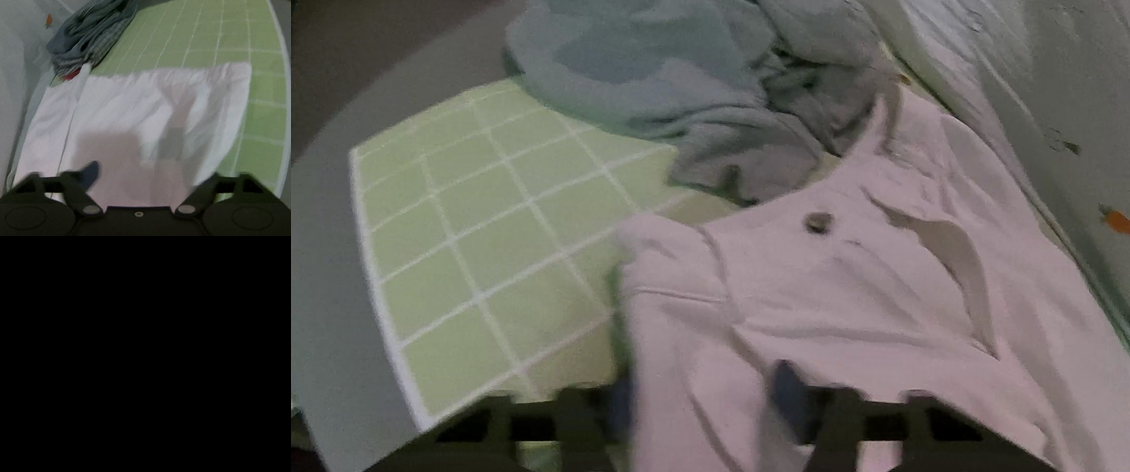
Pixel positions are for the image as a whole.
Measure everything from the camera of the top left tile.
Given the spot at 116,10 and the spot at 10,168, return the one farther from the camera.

Farther: the spot at 10,168

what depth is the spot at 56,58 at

15.7 inches.

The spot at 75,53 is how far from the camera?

Roughly 13.4 inches.

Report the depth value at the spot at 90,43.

Around 13.3 inches.

